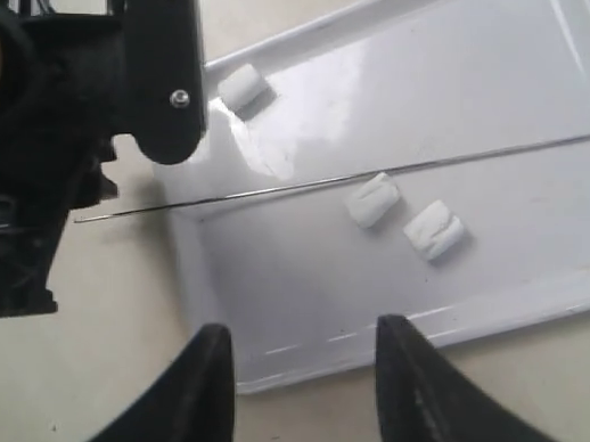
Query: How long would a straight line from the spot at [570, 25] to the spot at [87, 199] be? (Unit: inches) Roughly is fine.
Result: A string stretched from the spot at [570, 25] to the spot at [87, 199] would measure 10 inches.
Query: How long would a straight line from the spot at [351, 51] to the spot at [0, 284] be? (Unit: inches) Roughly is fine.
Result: A string stretched from the spot at [351, 51] to the spot at [0, 284] would measure 9 inches.
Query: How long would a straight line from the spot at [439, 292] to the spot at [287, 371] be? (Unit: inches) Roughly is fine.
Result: A string stretched from the spot at [439, 292] to the spot at [287, 371] would measure 4 inches.
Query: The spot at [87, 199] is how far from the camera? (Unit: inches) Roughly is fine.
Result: The depth of the spot at [87, 199] is 10 inches.
